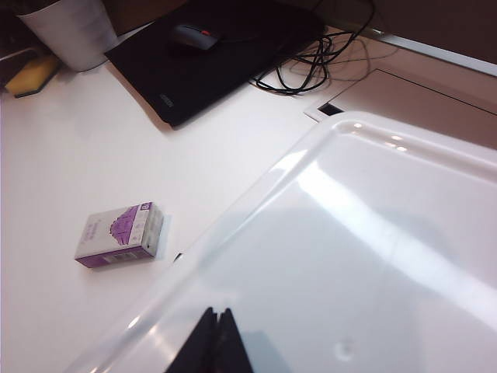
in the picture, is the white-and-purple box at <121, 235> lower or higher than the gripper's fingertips In the picture, the white-and-purple box at <121, 235> appears higher than the gripper's fingertips.
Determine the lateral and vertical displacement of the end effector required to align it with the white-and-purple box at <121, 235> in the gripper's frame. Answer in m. In the gripper frame, pointing the fingers straight at the white-and-purple box at <121, 235> calls for a shift of 0.122 metres to the left and 0.137 metres down.
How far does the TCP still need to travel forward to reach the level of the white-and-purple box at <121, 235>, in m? The approach-axis offset between the TCP and the white-and-purple box at <121, 235> is 0.201 metres.
